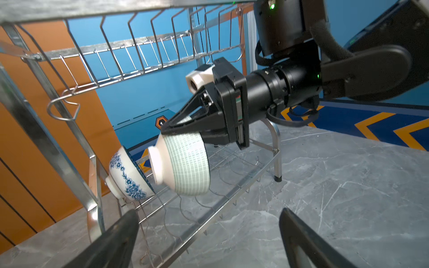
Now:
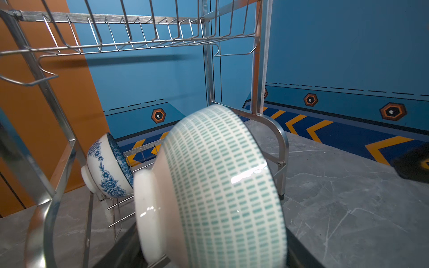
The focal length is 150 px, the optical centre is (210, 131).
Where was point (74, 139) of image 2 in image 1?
[94, 155]
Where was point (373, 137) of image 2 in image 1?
[360, 116]
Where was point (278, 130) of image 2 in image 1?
[270, 123]
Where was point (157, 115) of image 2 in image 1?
[160, 122]
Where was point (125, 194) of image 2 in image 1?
[146, 196]
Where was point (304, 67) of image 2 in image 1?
hidden
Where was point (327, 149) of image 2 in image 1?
[320, 133]
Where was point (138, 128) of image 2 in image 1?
[145, 136]
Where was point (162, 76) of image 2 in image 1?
[161, 86]
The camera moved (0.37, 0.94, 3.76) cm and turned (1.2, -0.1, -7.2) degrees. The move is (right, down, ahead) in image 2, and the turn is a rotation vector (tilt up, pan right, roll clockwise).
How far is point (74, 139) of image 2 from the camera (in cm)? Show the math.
Match in image 1: (94, 155)
Lens distortion: small
Corrected for the turn = (94, 155) rotated by (-1.2, 0.1, 7.2) degrees = (92, 143)
Disparity in x = 92 - 74 = 18 px
Pixels from centre = 92 - 210 = -118 px
Depth = (focal length · move right - pixels from centre · move ahead) / disparity = (150 · 0.37 - (-118) · 3.76) / 18 = (55.5 - (-443.68)) / 18 = 499.18 / 18 = 27.7 cm
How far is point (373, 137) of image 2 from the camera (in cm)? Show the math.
Match in image 1: (360, 116)
Lens distortion: small
Corrected for the turn = (360, 116) rotated by (-1.2, 0.1, 7.2) degrees = (361, 138)
Disparity in x = 361 - 373 = -12 px
Pixels from centre = 361 - 210 = 151 px
Depth = (focal length · move right - pixels from centre · move ahead) / disparity = (150 · 0.37 - 151 · 3.76) / (-12) = (55.5 - 567.76) / (-12) = -512.26 / (-12) = 42.7 cm
